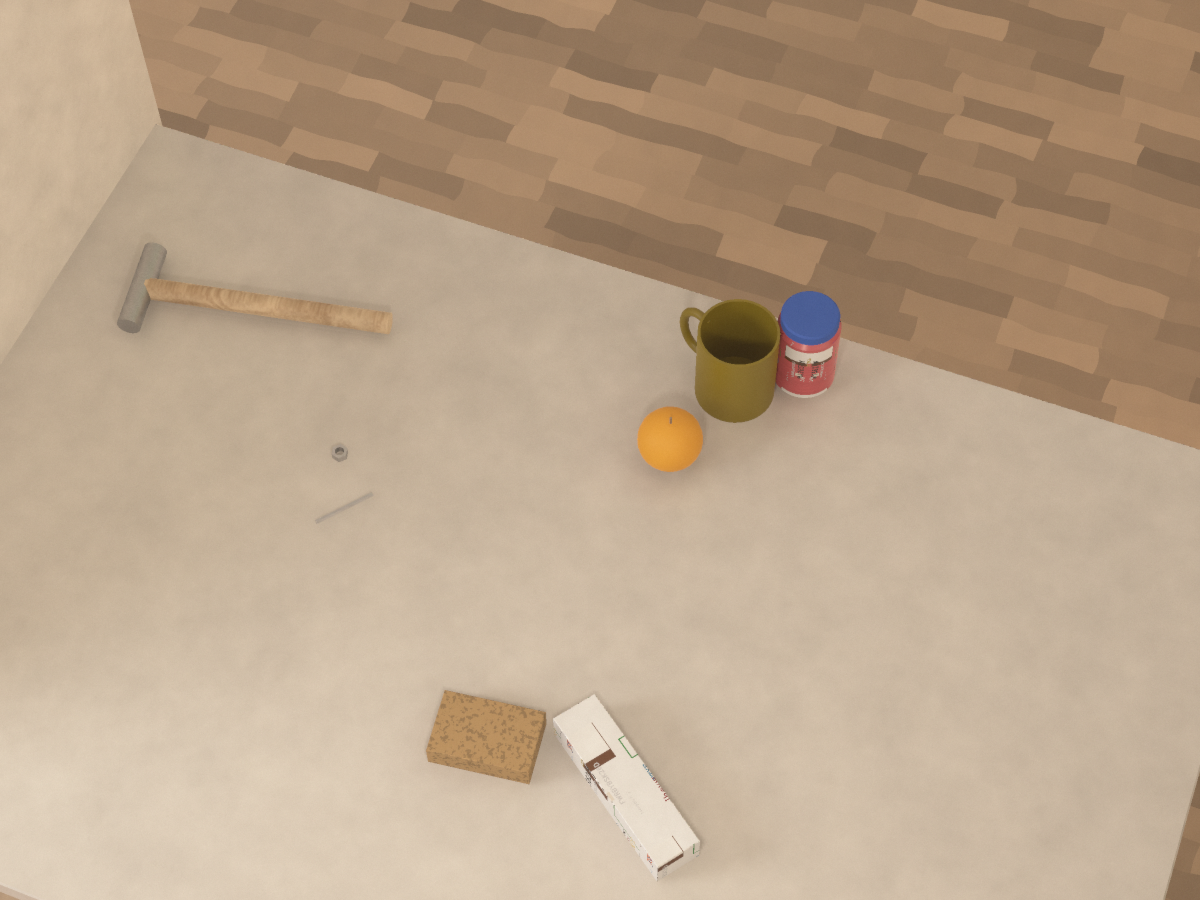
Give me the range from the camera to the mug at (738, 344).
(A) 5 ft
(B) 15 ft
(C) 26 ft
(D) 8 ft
D
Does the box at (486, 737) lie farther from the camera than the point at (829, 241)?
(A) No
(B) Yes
A
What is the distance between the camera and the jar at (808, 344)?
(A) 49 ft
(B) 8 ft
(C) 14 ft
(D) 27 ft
B
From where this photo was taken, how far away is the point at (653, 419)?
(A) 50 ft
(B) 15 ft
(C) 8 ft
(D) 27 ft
C
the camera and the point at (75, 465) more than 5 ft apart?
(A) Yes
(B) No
A
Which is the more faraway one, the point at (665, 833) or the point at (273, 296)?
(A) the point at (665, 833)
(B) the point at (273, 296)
B
